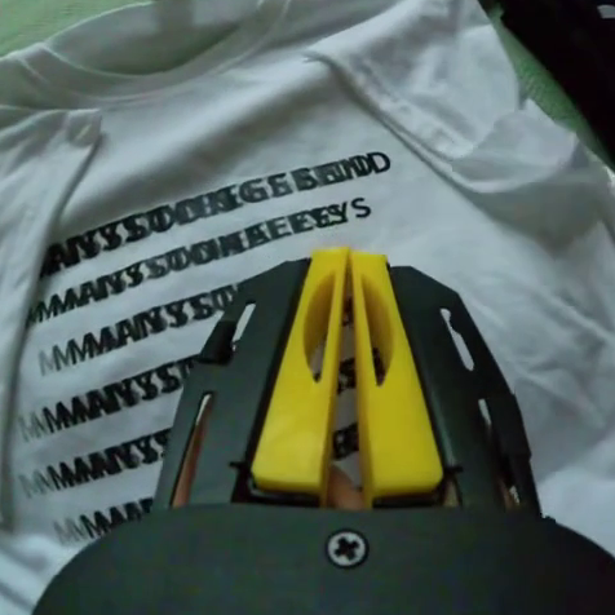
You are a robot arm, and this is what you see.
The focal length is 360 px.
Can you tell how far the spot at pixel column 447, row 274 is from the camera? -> Somewhere near 19.4 centimetres.
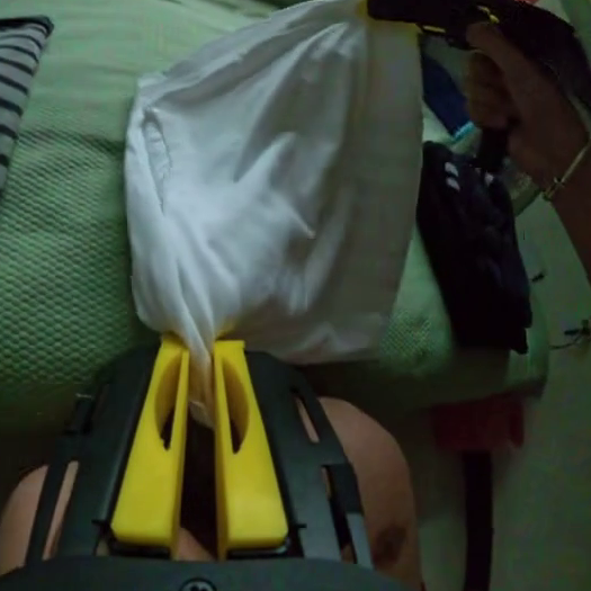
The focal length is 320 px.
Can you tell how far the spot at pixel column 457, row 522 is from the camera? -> Somewhere near 124.5 centimetres.
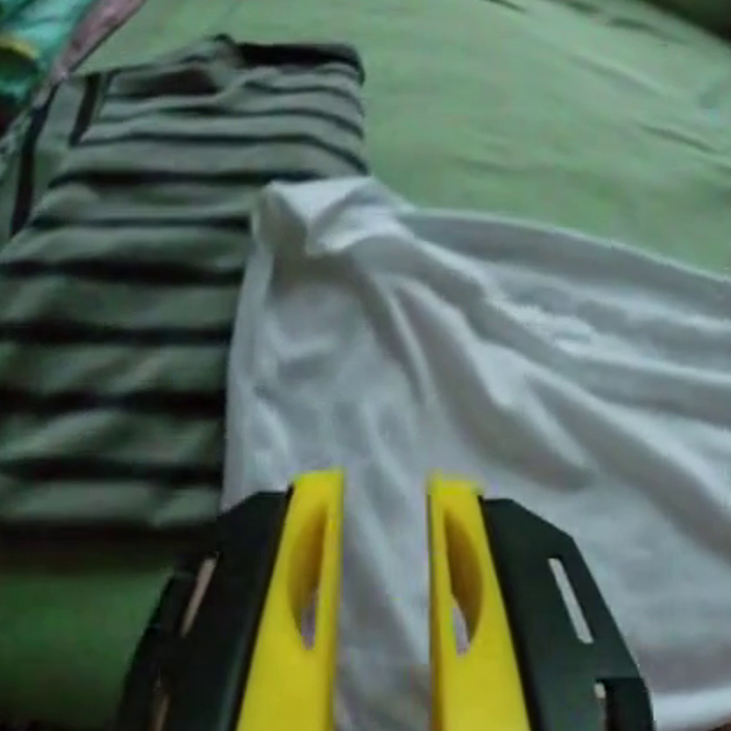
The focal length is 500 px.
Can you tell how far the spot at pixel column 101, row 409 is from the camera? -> Somewhere near 24.4 centimetres.
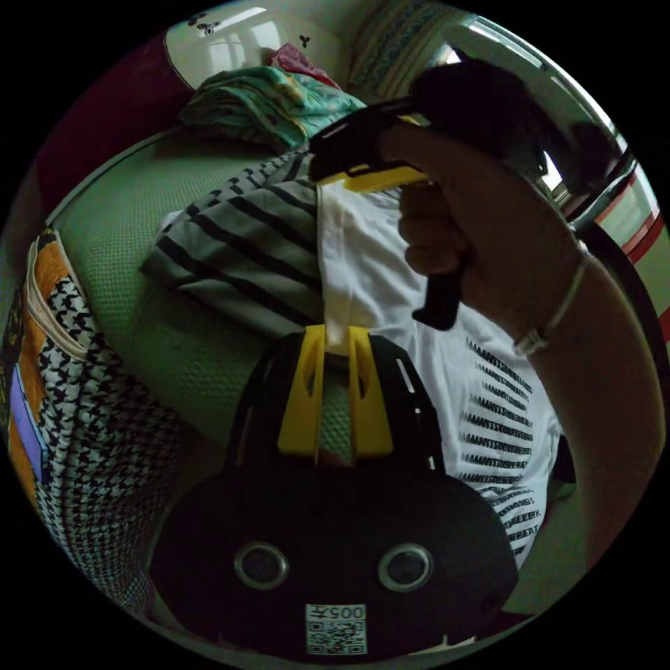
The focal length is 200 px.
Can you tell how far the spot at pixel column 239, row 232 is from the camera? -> Somewhere near 15.7 centimetres.
